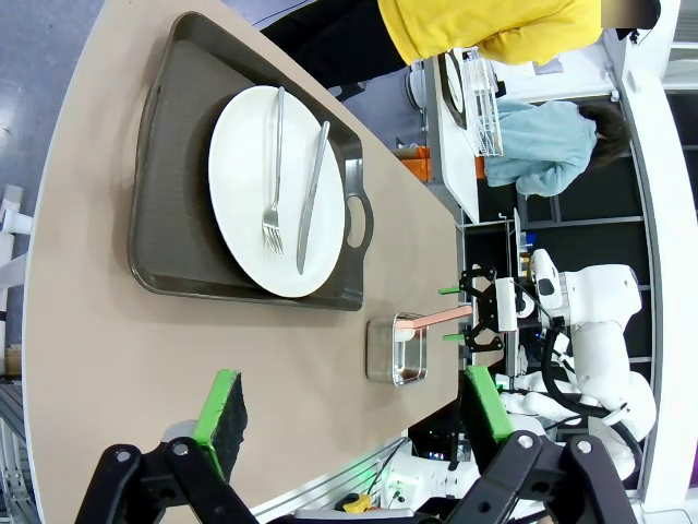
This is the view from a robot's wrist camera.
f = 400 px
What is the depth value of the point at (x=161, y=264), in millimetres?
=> 326 millimetres.
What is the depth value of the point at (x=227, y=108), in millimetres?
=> 376 millimetres.
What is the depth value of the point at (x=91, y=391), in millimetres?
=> 254 millimetres.
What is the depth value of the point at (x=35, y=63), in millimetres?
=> 876 millimetres.
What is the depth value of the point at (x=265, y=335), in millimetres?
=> 447 millimetres.
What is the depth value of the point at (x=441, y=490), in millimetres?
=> 959 millimetres.
